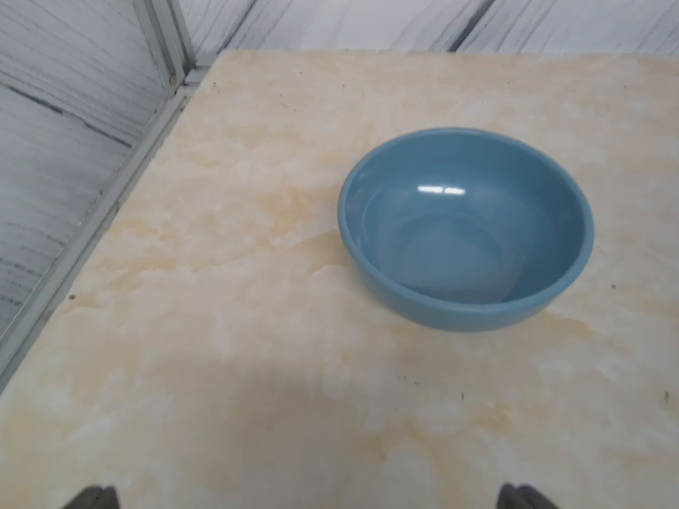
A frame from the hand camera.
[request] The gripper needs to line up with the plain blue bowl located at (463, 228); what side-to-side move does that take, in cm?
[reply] 10.1 cm to the right, more or less.
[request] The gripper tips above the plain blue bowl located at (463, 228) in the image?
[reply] No.
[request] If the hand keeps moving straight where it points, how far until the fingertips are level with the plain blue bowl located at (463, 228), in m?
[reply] Around 0.155 m forward.
